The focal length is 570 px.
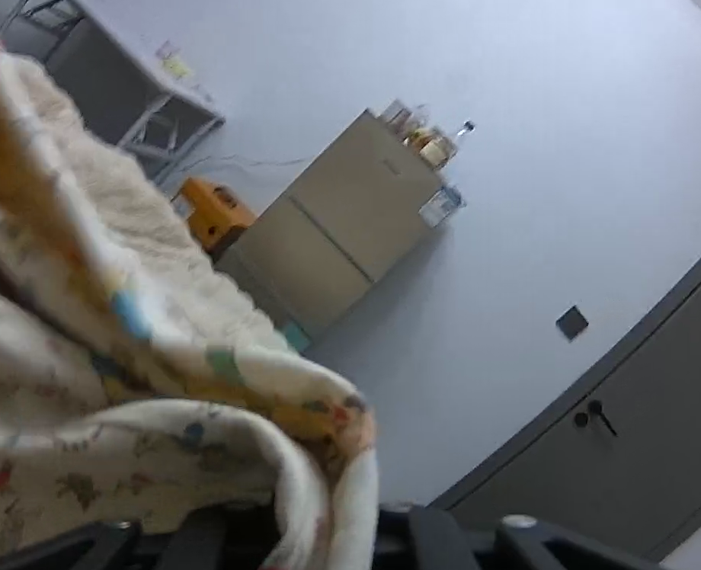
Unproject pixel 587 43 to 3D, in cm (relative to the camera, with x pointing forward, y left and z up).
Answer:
(189.1, -91.3, 94.9)

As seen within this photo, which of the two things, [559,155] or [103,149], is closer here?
[103,149]

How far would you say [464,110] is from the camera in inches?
78.31

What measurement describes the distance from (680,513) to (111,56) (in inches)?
114.60

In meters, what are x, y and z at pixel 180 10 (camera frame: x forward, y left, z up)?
(2.164, 0.712, 1.216)

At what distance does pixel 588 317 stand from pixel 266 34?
165.2 cm

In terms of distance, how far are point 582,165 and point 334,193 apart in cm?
94.5

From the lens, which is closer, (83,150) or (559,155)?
(83,150)

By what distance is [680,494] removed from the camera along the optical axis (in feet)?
5.939

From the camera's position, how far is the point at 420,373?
2.034 meters

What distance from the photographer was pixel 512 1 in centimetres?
194.5

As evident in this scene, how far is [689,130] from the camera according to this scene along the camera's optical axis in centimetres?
181.9

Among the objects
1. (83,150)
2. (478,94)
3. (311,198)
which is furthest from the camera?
(478,94)

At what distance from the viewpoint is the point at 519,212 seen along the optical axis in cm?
195.8

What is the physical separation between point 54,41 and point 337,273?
174.5 cm

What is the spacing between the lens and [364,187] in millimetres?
1642

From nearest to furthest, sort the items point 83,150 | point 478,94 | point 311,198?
point 83,150
point 311,198
point 478,94

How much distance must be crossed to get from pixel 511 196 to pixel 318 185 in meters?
0.737

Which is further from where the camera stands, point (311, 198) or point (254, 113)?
point (254, 113)

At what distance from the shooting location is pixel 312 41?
6.841 ft

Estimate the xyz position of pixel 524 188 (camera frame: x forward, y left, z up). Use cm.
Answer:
(195.2, -62.9, 35.7)

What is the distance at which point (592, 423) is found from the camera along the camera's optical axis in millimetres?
1888

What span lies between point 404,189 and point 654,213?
39.07 inches
